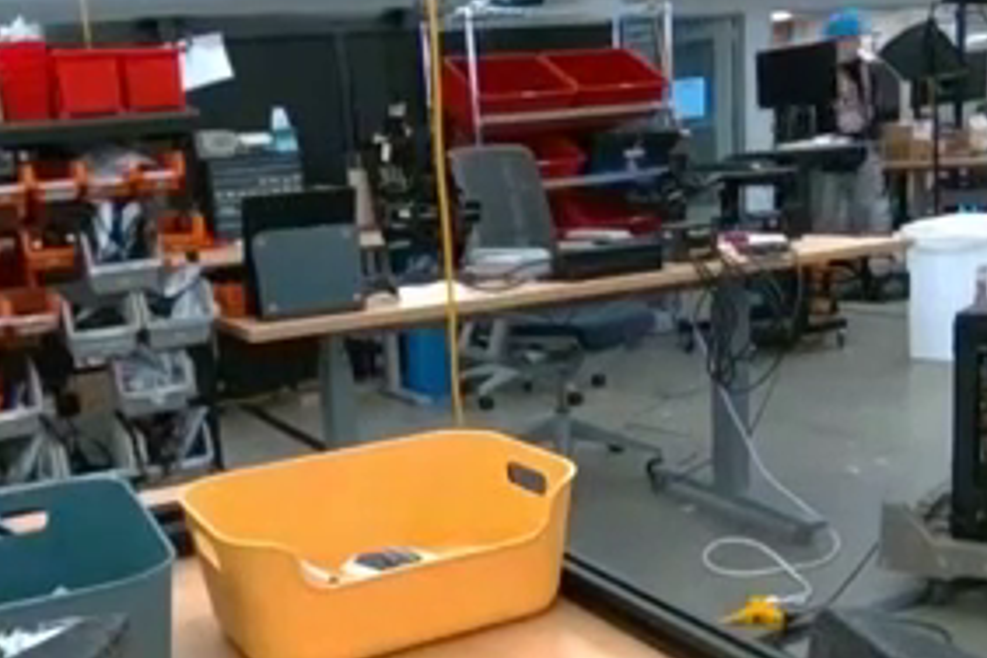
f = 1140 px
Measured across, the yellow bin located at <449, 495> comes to 8 in.
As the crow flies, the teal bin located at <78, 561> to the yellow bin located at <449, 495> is 9 in.
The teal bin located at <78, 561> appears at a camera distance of 27 in.
